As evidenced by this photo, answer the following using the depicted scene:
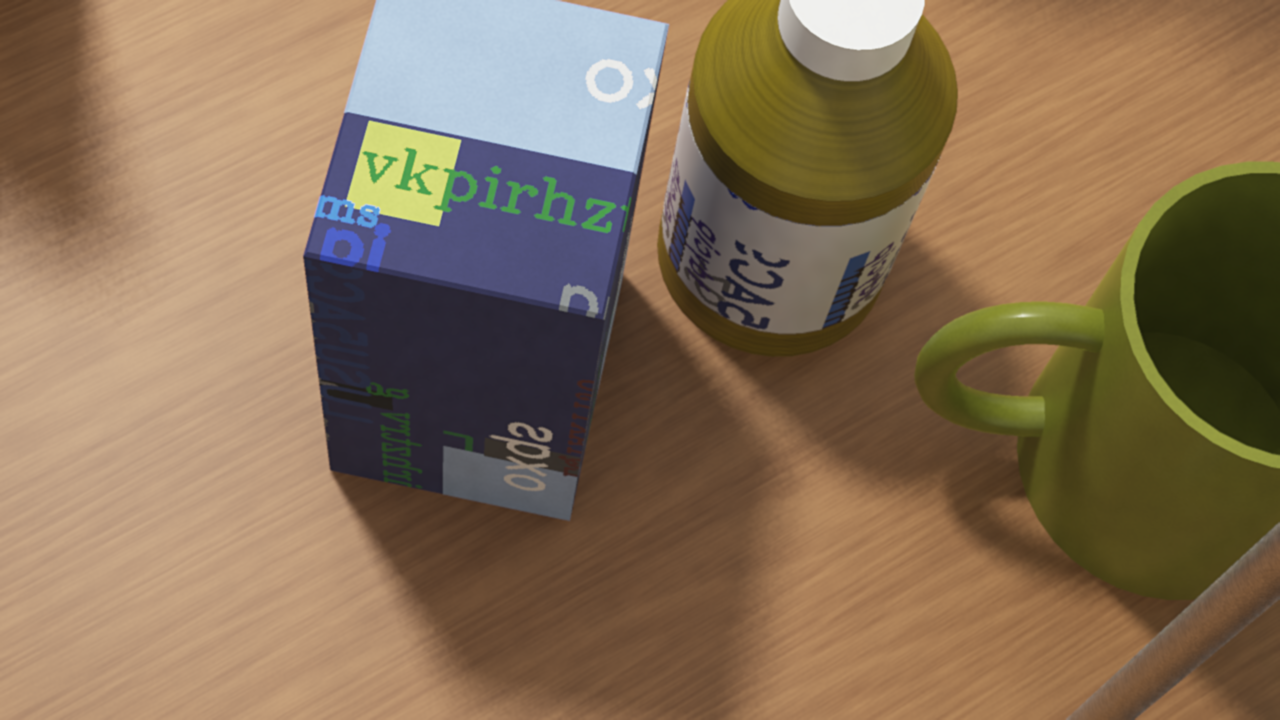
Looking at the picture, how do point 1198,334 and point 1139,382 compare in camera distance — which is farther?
point 1198,334

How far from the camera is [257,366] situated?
54.8 cm

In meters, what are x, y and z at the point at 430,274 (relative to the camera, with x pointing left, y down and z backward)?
(0.042, -0.017, -0.428)

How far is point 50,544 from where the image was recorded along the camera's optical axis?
20.66 inches

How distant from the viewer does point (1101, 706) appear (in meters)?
0.462

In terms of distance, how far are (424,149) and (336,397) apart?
3.11 inches

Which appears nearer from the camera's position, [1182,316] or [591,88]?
[591,88]

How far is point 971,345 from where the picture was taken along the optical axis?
490mm

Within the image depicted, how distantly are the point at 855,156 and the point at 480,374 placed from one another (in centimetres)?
9.7

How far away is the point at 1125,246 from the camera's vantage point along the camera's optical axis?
1.595ft

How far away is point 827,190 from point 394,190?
103 mm

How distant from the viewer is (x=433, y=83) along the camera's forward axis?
0.445 meters

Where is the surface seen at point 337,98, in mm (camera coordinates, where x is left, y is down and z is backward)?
(82, -71, -582)

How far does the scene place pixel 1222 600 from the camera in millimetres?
392

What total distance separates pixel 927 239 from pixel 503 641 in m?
0.161

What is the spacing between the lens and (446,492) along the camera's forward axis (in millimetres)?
536

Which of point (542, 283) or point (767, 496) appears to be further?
point (767, 496)
